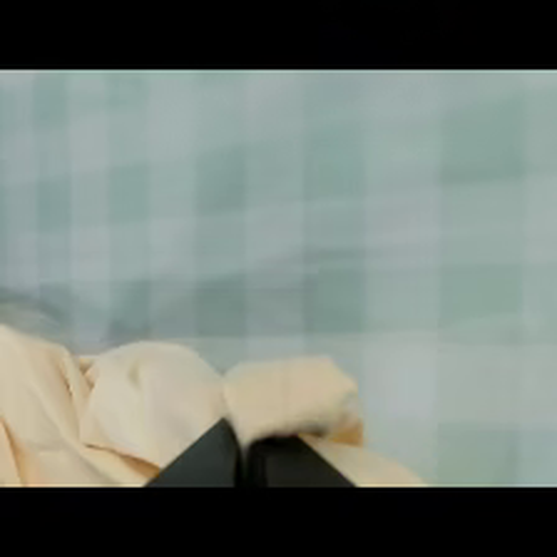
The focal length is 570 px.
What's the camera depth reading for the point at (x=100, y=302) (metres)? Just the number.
0.420
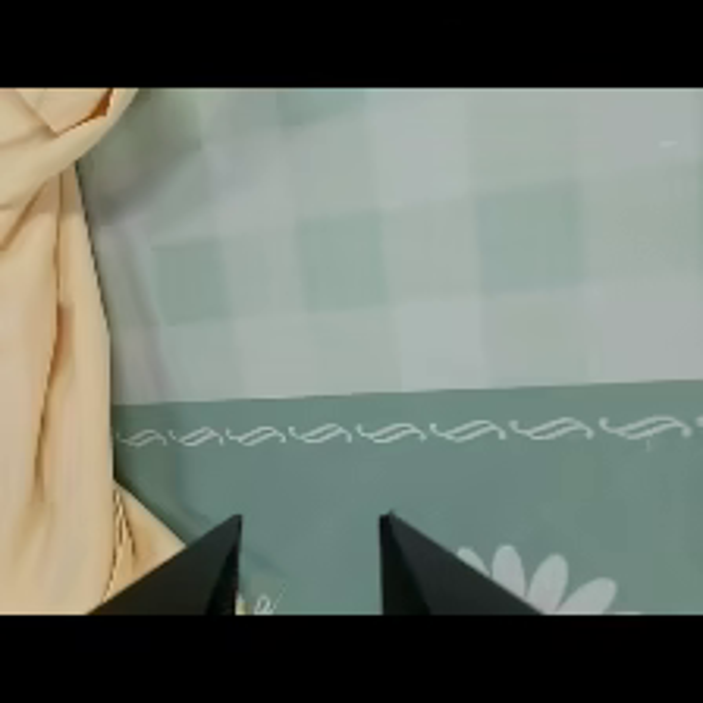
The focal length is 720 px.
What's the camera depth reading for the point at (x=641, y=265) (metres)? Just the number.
0.272
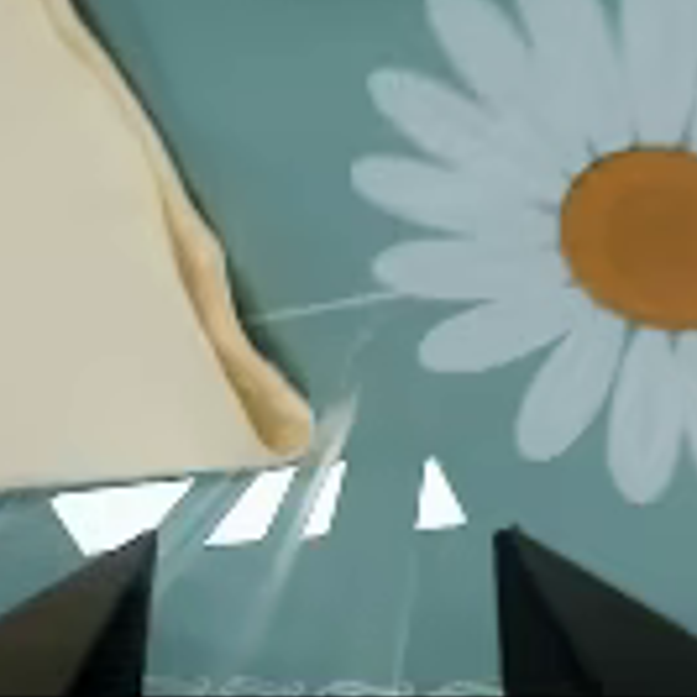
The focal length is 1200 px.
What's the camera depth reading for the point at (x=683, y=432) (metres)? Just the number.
0.238
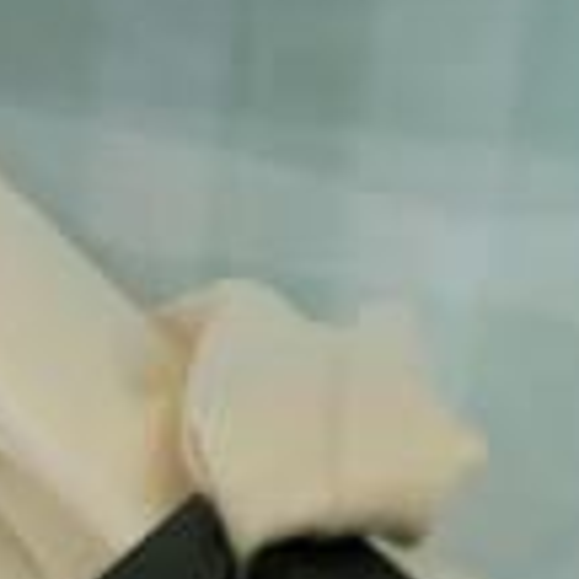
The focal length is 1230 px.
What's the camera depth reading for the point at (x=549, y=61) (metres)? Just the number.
0.297
